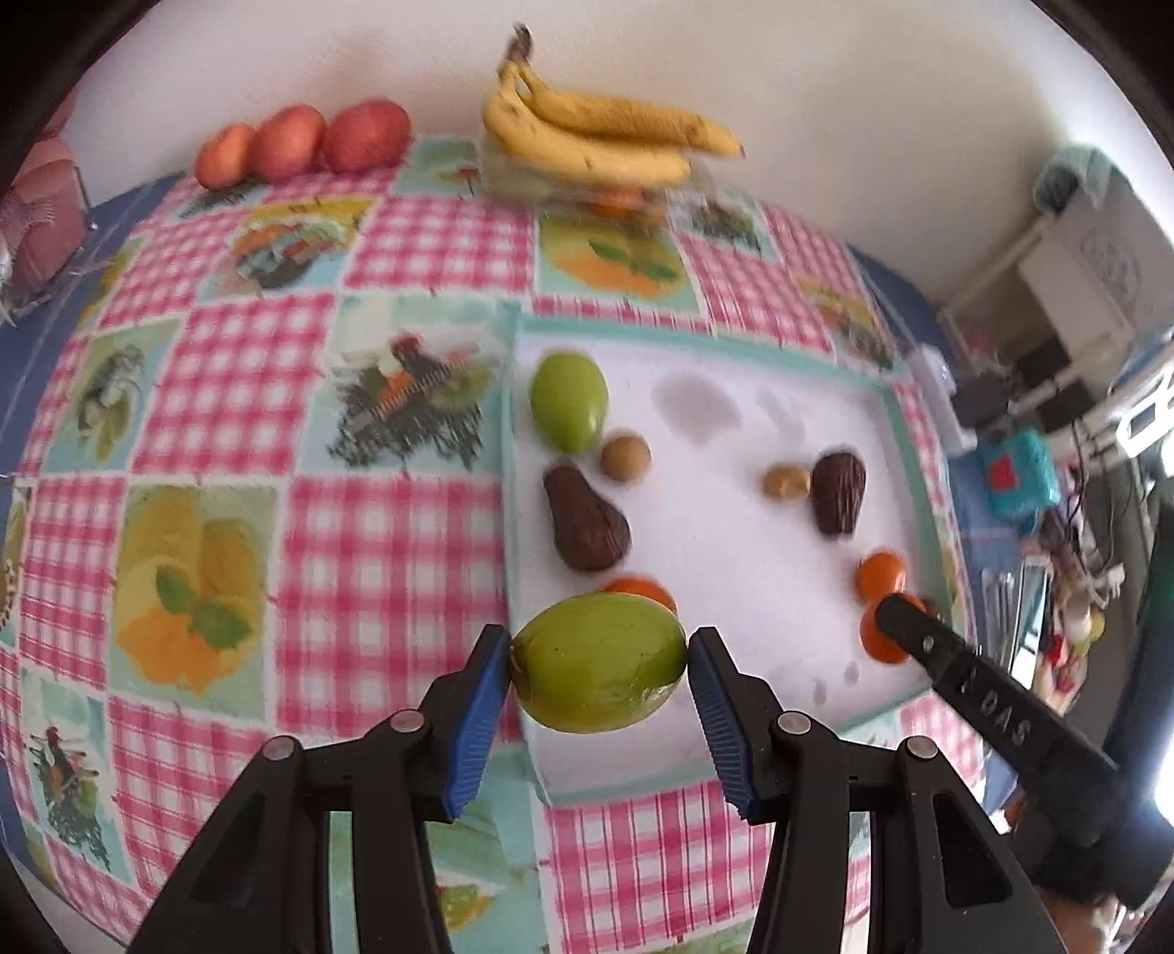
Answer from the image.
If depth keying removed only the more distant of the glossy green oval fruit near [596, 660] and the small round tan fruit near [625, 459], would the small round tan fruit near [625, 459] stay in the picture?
No.
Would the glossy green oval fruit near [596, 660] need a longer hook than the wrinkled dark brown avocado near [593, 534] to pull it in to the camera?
No.
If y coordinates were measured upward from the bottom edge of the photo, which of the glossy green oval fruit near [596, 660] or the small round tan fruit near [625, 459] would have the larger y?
The small round tan fruit.
